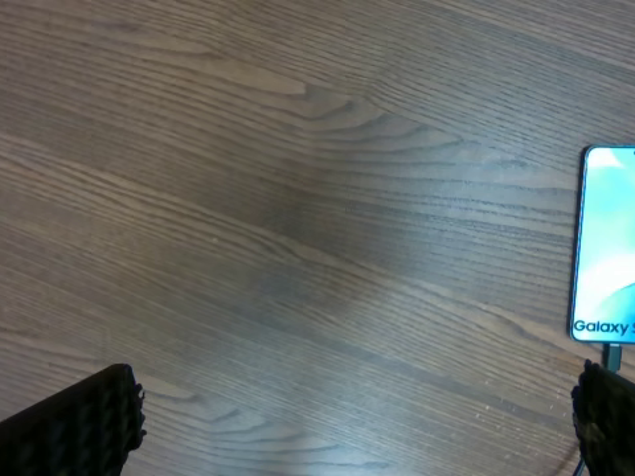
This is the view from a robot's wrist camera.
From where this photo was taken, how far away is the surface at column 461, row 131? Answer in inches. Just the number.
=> 13.2
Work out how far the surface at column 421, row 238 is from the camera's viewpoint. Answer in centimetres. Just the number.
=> 34.8
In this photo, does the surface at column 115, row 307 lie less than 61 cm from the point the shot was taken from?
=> Yep.
